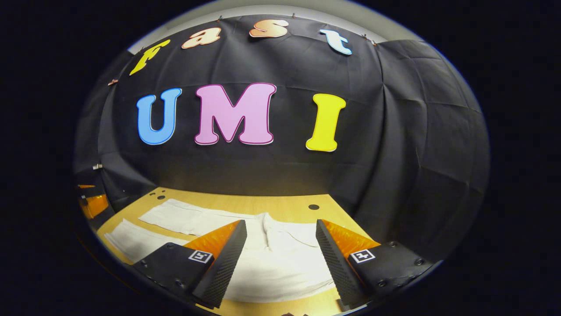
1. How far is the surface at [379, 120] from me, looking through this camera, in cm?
62.3 centimeters
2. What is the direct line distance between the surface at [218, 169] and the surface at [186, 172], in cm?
19.6 centimeters
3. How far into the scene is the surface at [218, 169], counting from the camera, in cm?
61.3 centimeters
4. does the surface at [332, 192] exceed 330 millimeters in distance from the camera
yep
